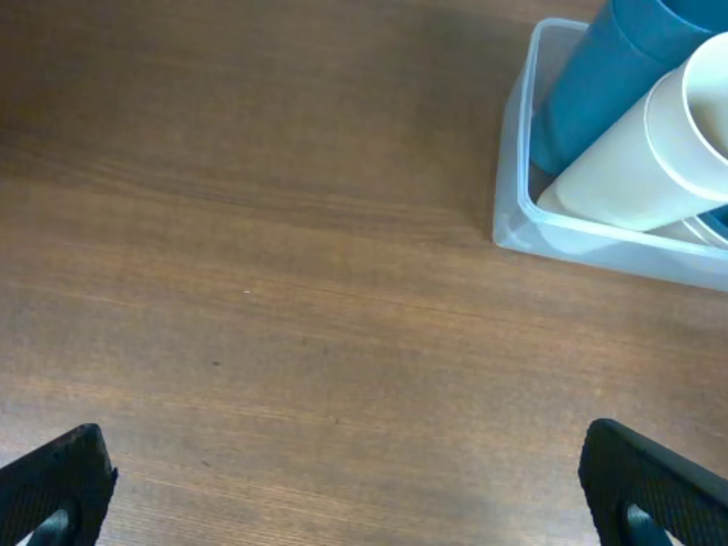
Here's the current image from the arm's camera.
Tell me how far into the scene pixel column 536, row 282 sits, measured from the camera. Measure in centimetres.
Its depth is about 44.9 centimeters.
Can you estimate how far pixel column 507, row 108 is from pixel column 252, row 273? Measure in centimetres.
About 29.2 centimeters apart.
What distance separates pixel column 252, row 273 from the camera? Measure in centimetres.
Looks like 42.9 centimeters.
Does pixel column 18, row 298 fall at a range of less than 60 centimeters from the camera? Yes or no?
Yes
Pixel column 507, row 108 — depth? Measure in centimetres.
I'd say 48.3 centimeters.
